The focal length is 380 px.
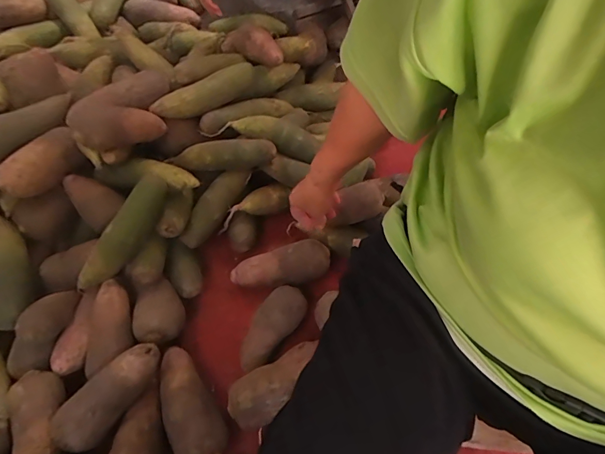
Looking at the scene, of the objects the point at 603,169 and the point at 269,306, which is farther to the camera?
the point at 269,306

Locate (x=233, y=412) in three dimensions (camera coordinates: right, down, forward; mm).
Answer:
(-99, 274, 576)

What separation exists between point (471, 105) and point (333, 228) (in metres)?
0.494

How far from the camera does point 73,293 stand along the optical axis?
68.0 cm

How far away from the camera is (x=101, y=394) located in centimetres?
56.7

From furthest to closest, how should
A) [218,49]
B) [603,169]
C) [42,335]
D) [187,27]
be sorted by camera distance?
[187,27] > [218,49] > [42,335] > [603,169]

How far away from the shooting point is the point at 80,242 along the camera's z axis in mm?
751

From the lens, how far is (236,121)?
729 millimetres

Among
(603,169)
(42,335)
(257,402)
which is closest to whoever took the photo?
(603,169)

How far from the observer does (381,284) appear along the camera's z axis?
1.116 feet

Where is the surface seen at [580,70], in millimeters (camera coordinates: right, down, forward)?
(119, -67, 152)

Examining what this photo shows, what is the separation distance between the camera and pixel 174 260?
2.291 feet

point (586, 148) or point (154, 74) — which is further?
point (154, 74)

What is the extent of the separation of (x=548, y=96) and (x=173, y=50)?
1024 mm

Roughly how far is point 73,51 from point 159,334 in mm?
624

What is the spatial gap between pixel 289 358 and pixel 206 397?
13.5 cm

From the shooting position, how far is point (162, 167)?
68.1 cm

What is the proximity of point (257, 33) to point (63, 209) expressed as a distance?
490mm

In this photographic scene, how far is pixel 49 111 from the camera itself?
73.4 cm

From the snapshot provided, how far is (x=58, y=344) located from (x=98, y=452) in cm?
17.6

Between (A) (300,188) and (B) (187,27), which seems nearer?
(A) (300,188)

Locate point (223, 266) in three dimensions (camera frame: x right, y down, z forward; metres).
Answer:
(-0.149, 0.077, 0.759)

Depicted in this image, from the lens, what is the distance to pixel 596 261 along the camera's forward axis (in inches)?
7.20
